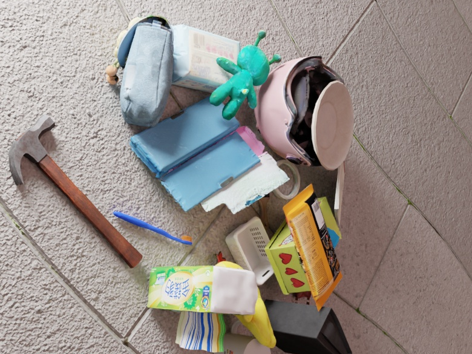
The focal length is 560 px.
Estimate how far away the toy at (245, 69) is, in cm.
111.1
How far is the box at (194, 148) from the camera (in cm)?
107.6
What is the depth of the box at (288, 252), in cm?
122.6
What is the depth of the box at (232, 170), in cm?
111.8
